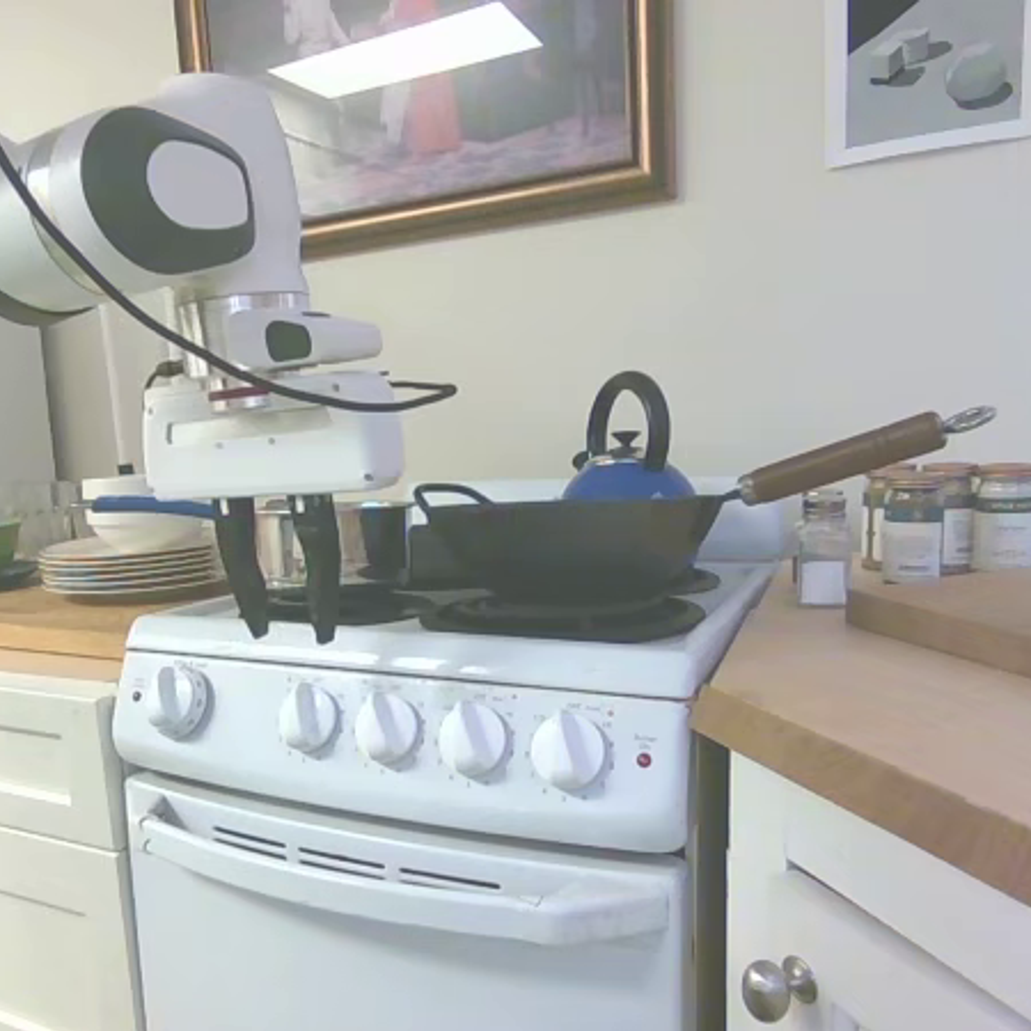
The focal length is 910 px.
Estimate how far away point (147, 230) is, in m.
0.467
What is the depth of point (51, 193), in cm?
46.9
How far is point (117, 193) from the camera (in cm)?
45.7
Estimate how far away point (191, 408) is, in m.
0.608
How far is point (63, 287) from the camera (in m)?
0.510
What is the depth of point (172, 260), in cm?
48.4
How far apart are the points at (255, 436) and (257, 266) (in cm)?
10.4
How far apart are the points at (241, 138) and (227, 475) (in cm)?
20.5
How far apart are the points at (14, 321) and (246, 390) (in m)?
0.145
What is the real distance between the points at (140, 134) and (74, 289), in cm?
9.7
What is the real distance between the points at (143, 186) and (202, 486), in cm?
21.1
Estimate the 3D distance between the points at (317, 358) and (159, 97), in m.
0.169
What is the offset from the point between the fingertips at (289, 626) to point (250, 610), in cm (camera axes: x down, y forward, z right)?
-1.1, 0.3, -2.7
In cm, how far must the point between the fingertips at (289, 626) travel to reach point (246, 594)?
3.7
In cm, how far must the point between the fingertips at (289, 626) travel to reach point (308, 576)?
5.1
